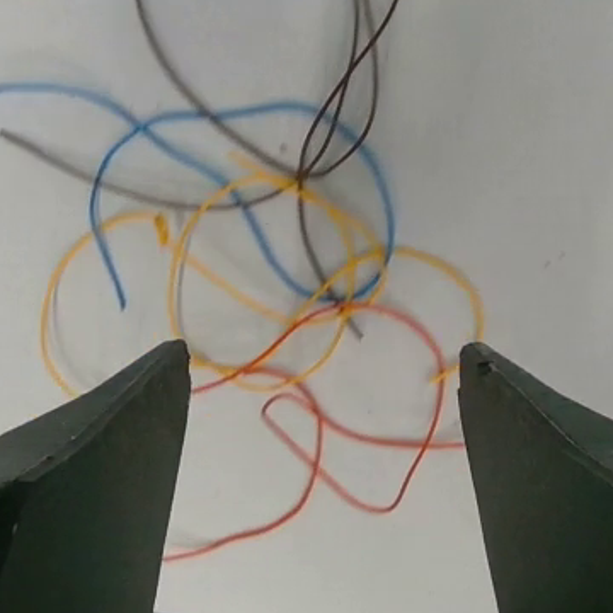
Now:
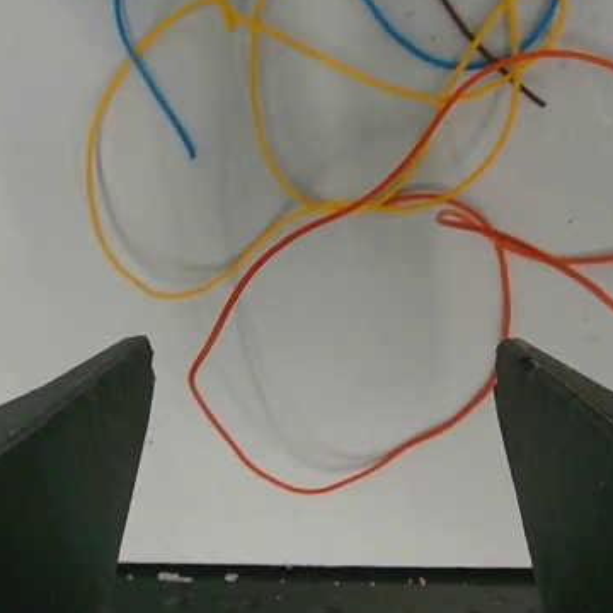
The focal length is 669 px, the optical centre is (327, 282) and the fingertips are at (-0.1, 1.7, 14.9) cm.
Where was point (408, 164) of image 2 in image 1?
[269, 353]
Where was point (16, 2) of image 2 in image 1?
[23, 174]
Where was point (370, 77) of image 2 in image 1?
[253, 291]
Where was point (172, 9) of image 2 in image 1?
[130, 210]
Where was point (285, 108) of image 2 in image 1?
[192, 295]
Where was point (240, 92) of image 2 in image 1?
[164, 276]
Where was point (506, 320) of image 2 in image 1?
[315, 467]
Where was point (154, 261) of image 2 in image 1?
[79, 369]
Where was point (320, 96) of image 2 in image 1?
[217, 294]
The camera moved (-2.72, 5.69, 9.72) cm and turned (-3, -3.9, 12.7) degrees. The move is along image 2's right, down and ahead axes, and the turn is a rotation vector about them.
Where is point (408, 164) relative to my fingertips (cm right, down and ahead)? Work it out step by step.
Match in image 1: (269, 353)
Lens distortion: small
With the camera's turn undone = (269, 353) rotated by (3, 3.9, -12.7) degrees = (328, 324)
Shift in y = 324 - 164 = 160 px
Pixels from centre = 324 - 282 = 42 px
Depth = (focal length * move down - pixels from centre * move ahead) / shift = (669 * 5.69 - 42 * 9.72) / 160 = (3806.61 - 408.24) / 160 = 3398.37 / 160 = 21.2 cm
Right of the camera = (x - centre x) * depth / focal length = (408 - 327) * 21.2 / 669 = 2.6 cm
Down from the camera = (y - centre y) * depth / focal length = (164 - 282) * 21.2 / 669 = -3.7 cm
Offset = (right, down, depth) - fingertips = (2.6, -3.7, 21.2) - (-0.1, 1.7, 14.9) = (2.7, -5.4, 6.3) cm
Between the fingers? no
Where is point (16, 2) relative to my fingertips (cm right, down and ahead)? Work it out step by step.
Match in image 1: (23, 174)
Lens distortion: small
With the camera's turn undone = (23, 174) rotated by (3, 3.9, -12.7) degrees = (55, 205)
Shift in y = 205 - 2 = 203 px
Pixels from centre = 205 - 282 = -77 px
Depth = (focal length * move down - pixels from centre * move ahead) / shift = (669 * 5.69 - (-77) * 9.72) / 203 = (3806.61 - (-748.44)) / 203 = 4555.05 / 203 = 22.4 cm
Right of the camera ~ -10.6 cm
Down from the camera ~ -9.5 cm
Offset = (right, down, depth) - fingertips = (-10.6, -9.5, 22.4) - (-0.1, 1.7, 14.9) = (-10.5, -11.2, 7.5) cm
Between the fingers? no
